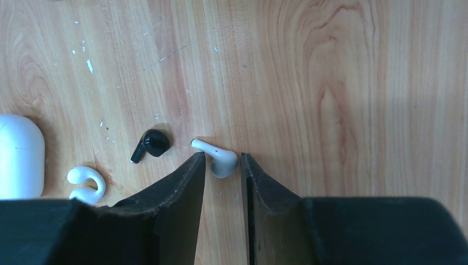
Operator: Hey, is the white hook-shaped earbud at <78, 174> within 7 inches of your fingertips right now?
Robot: yes
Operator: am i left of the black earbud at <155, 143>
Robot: no
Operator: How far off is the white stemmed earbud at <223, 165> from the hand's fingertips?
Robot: approximately 4 millimetres
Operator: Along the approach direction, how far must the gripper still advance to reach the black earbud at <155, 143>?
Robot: approximately 6 millimetres
